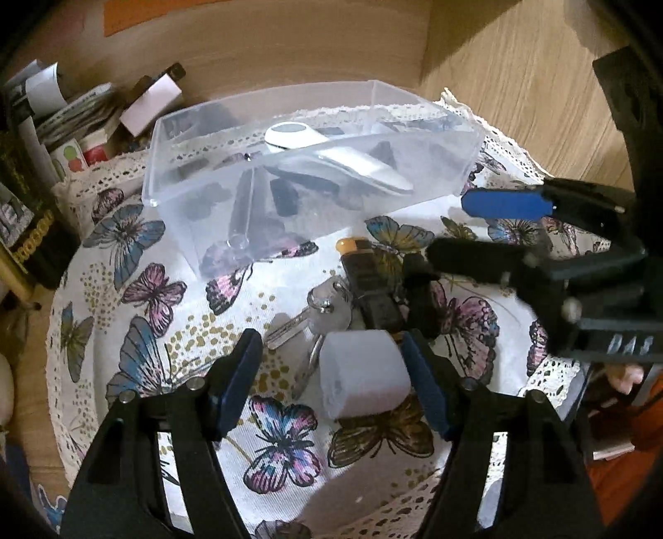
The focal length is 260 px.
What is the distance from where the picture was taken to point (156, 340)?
12.1 centimetres

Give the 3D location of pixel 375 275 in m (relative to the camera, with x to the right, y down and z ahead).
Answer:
(0.026, 0.005, 0.151)

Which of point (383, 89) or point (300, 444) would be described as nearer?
point (300, 444)

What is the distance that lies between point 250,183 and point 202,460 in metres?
0.112

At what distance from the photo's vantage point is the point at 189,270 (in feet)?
0.496

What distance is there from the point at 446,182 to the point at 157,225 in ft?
0.836

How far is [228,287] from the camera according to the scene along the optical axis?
0.483 feet

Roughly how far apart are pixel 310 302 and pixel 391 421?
0.081m

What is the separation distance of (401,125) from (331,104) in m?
0.090

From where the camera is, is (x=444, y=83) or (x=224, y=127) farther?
(x=444, y=83)

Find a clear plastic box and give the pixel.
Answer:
(199, 195)

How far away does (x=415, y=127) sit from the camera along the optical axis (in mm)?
235

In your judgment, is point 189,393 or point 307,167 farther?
point 307,167

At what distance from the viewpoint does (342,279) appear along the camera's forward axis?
158mm

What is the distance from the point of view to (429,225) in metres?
0.197

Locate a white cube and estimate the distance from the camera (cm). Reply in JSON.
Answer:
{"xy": [361, 373], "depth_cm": 9.1}

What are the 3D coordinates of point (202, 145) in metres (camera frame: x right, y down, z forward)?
(-0.140, -0.133, 0.227)

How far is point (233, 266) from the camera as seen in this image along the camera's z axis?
0.152m

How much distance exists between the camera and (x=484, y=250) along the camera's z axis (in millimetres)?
89
